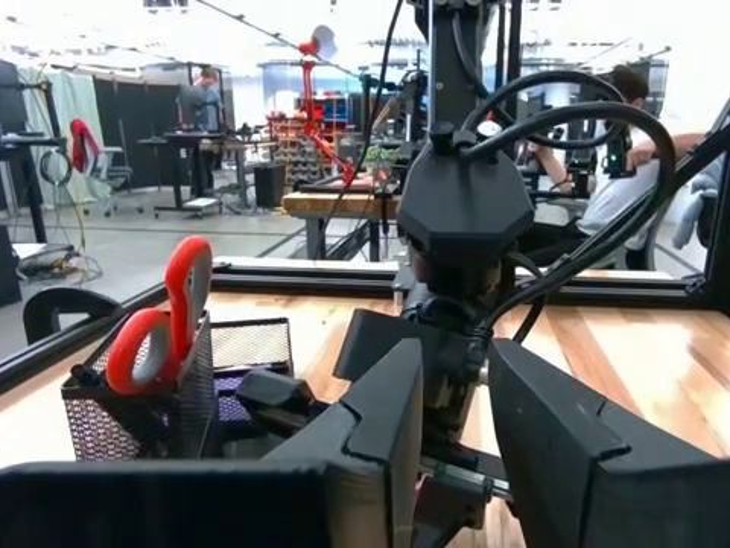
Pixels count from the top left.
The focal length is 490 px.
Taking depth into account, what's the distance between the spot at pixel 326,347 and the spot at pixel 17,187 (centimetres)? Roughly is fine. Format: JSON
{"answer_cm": 438}
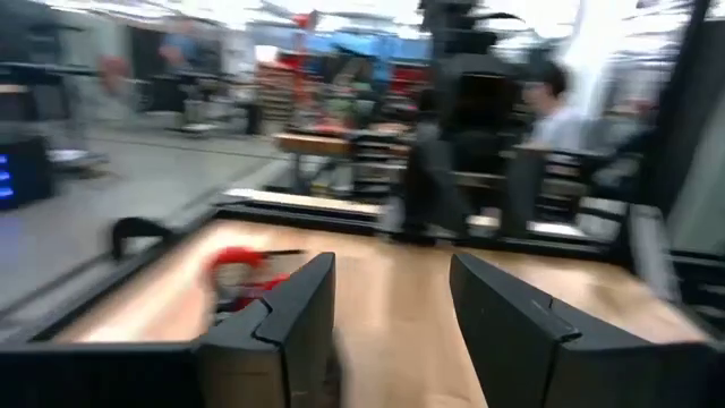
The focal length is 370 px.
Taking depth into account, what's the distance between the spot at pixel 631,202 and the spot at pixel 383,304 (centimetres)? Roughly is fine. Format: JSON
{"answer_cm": 46}
